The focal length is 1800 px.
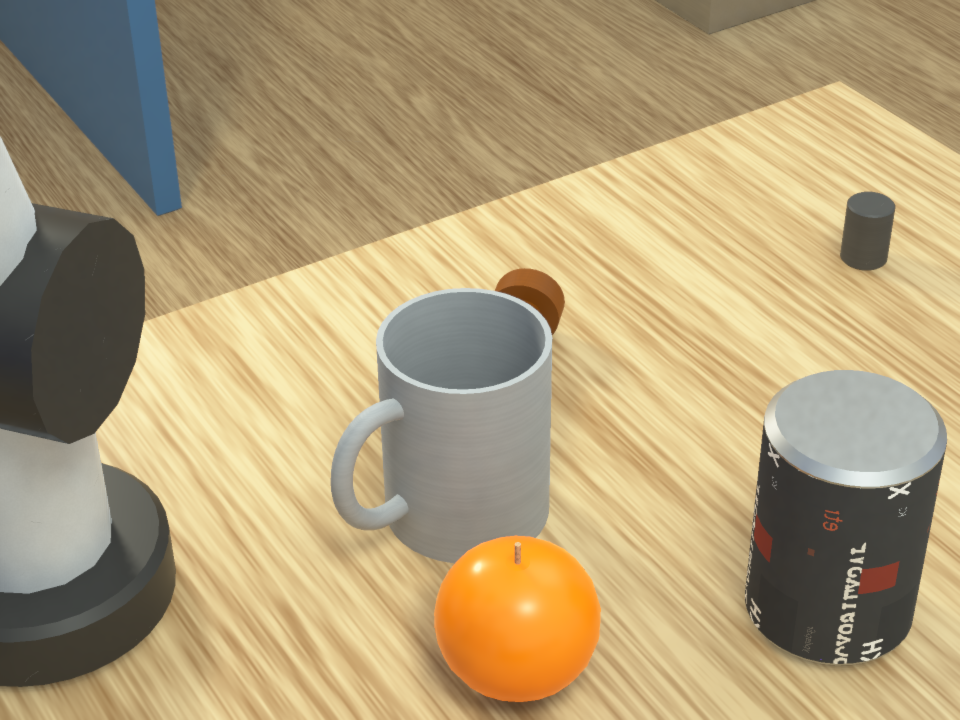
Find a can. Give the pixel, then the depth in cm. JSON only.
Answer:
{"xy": [842, 515], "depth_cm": 72.2}

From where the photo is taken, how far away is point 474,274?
1.02 meters

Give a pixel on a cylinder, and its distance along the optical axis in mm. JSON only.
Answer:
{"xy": [867, 230], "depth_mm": 998}

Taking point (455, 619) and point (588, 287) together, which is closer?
point (455, 619)

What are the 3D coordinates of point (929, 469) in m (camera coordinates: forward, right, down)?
(0.719, 0.179, 0.044)

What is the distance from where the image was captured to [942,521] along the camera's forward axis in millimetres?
850

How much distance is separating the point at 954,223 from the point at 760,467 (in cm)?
36.0

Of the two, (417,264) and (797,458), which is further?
(417,264)

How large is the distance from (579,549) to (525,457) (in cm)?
6.0

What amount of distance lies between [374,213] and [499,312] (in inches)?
63.23

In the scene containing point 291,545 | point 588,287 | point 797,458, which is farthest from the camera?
point 588,287

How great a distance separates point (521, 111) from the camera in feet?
8.64

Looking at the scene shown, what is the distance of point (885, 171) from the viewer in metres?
1.10

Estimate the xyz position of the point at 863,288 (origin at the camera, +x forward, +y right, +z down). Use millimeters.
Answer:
(1001, 213, -40)

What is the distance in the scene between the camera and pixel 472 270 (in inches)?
40.11

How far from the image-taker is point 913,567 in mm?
753

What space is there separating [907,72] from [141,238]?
1.17m

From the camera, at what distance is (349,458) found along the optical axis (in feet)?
2.56

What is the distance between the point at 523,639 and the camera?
72.4 cm
